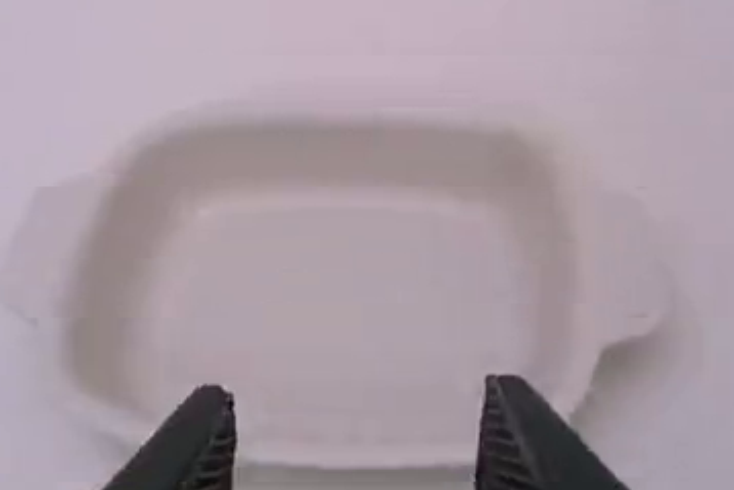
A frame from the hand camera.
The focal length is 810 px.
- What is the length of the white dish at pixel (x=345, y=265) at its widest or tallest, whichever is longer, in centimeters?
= 23
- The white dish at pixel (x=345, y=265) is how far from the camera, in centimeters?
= 33
